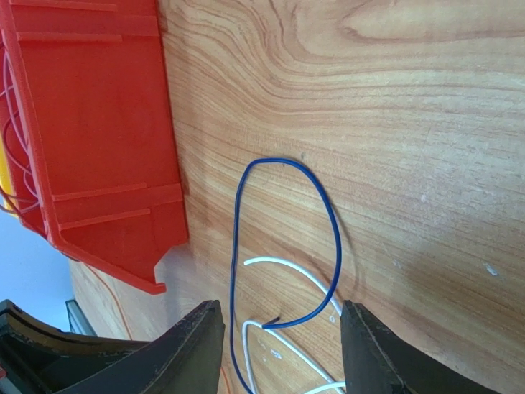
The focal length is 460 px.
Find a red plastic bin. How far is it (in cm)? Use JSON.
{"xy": [81, 44], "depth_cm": 23.2}
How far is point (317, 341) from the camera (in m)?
0.197
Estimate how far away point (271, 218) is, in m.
0.205
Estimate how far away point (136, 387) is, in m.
0.077
